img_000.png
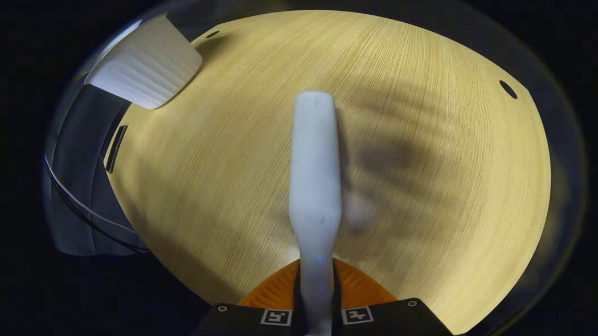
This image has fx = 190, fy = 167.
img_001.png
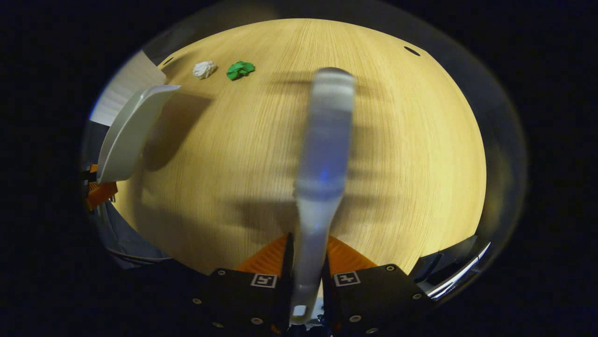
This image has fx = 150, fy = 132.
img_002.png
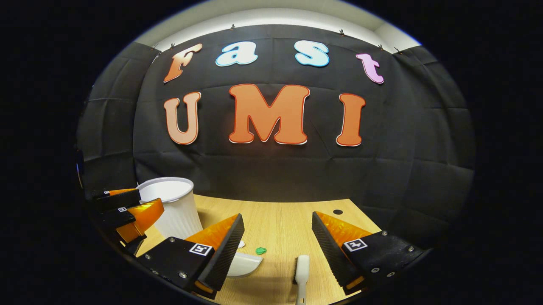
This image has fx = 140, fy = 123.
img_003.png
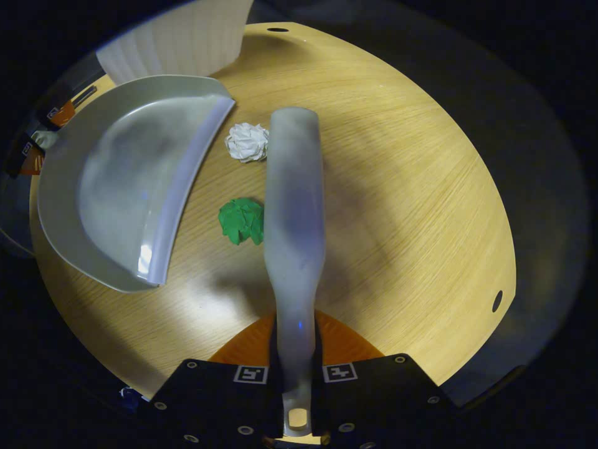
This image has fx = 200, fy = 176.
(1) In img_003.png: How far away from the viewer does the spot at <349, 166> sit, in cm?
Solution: 17.7cm
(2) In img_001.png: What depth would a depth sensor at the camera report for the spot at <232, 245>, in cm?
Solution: 13.7cm
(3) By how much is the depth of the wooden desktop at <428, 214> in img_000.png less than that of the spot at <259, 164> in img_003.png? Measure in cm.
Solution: 4.2cm
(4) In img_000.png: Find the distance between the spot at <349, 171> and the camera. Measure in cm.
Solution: 14.8cm
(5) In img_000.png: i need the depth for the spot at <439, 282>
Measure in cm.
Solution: 9.9cm
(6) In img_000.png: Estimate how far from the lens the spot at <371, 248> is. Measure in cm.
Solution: 12.7cm
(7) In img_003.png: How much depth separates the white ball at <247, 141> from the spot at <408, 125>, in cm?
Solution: 5.0cm
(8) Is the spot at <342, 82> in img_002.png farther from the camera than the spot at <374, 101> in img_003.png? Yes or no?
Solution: yes
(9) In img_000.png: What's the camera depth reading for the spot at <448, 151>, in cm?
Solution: 13.0cm
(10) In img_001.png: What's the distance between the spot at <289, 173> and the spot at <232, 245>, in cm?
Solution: 11.2cm
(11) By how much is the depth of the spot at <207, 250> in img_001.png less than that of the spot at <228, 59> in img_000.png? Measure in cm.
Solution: 9.1cm
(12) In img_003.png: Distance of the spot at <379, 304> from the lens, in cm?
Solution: 16.8cm
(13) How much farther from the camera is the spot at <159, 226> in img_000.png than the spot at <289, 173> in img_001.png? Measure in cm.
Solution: 4.0cm
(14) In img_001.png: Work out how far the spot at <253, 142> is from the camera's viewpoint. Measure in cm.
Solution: 14.3cm
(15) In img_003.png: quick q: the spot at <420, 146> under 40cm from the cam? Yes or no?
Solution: yes
